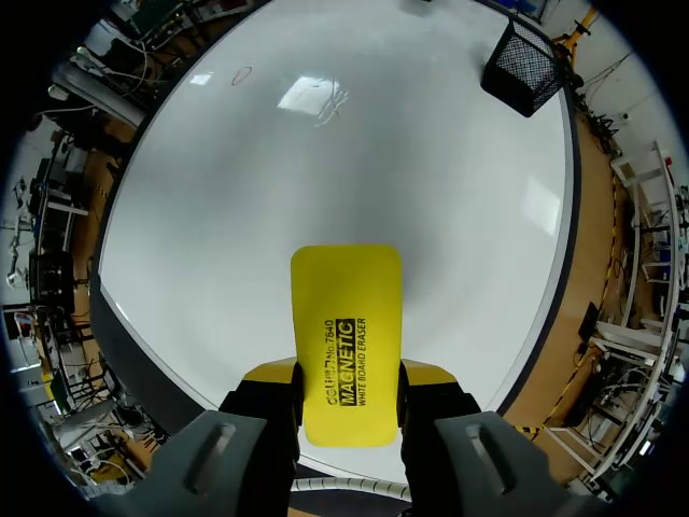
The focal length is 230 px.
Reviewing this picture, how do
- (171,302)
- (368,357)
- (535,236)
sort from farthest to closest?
1. (171,302)
2. (535,236)
3. (368,357)

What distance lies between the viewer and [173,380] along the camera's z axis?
18.8 cm

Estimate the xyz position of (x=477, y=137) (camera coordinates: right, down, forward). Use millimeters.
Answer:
(123, -122, 169)

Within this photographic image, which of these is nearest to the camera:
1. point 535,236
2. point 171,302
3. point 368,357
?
point 368,357

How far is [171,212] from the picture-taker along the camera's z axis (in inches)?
7.49

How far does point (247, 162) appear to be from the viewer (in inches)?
7.25

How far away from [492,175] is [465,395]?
0.19 m

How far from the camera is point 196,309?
18.5 cm

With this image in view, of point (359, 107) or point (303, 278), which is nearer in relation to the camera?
point (303, 278)

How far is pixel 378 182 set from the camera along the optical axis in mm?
175

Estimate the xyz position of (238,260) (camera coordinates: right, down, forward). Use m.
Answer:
(-0.098, -0.003, 0.183)

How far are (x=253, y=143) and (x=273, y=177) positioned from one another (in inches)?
1.91

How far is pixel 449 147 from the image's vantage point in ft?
0.56

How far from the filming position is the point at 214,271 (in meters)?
0.18

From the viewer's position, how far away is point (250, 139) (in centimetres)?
18.5

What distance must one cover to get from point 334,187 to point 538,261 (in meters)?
0.20

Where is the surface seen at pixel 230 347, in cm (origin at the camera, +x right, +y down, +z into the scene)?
(-11.2, 7.9, 18.2)

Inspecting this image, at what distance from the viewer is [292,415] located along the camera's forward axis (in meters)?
0.06

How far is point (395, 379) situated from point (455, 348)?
107mm

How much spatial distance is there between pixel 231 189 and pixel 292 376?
0.18 metres

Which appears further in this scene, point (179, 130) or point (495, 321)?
point (179, 130)

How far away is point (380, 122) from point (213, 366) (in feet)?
0.94

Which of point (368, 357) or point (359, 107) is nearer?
point (368, 357)
